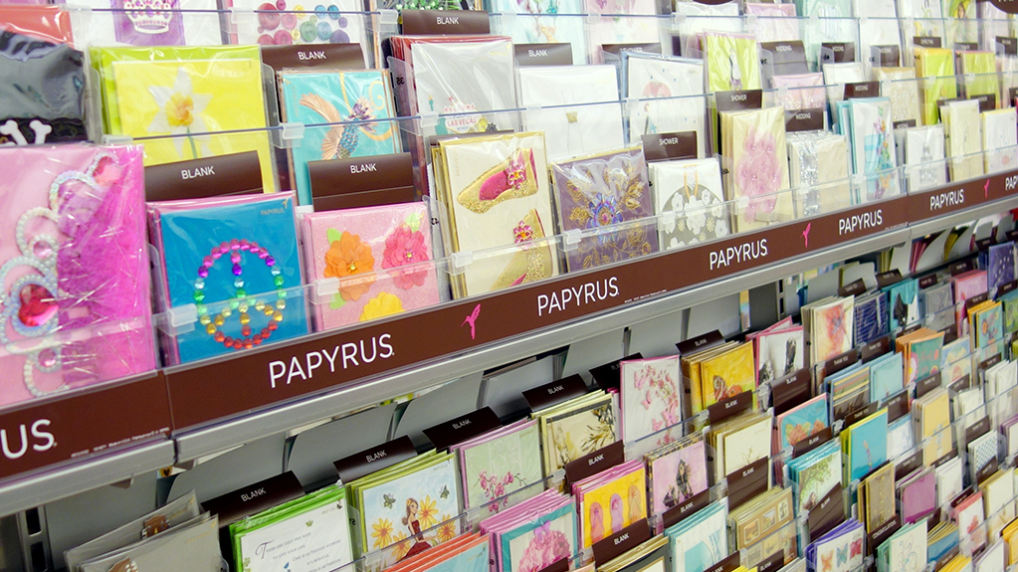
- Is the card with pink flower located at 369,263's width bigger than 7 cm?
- Yes
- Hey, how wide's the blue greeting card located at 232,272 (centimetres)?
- 13.3 cm
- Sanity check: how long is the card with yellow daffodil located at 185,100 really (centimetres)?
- 16.3 cm
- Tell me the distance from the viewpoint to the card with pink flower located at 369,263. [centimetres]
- 117.6 cm
